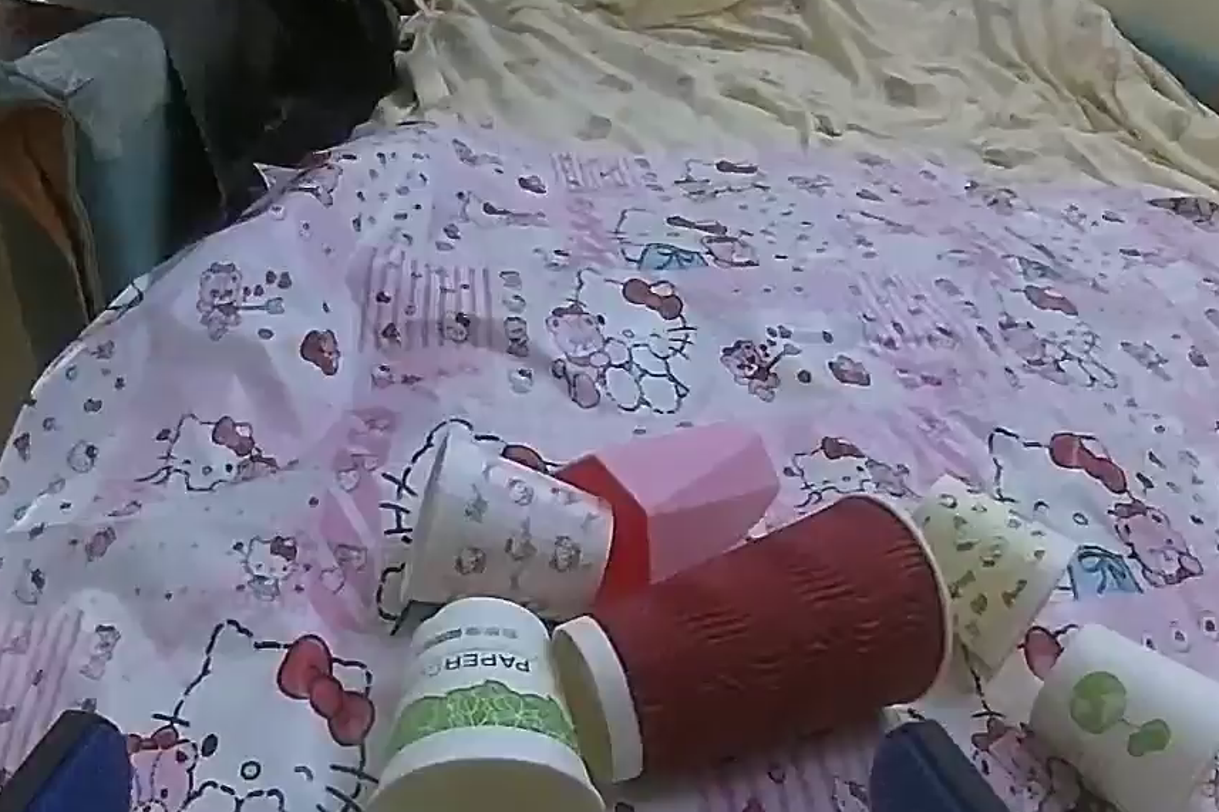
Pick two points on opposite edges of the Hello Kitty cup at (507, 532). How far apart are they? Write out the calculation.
True size ≈ 7.4 cm
Edge pixels: (421, 510), (608, 559)
Size in pixels = √((608 − 421)² + (559 − 510)²) = 193 px
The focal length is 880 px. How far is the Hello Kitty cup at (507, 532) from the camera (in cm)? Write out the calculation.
Depth = focal length × true size / size in pixels = 880 × 7.4 / 193 = 33.7 cm
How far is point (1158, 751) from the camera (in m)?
0.242
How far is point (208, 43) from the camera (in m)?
0.628
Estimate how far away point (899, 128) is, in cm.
98.6
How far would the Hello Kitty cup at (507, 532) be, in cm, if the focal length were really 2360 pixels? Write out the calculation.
Depth = focal length × true size / size in pixels = 2360 × 7.4 / 193 = 90.5 cm
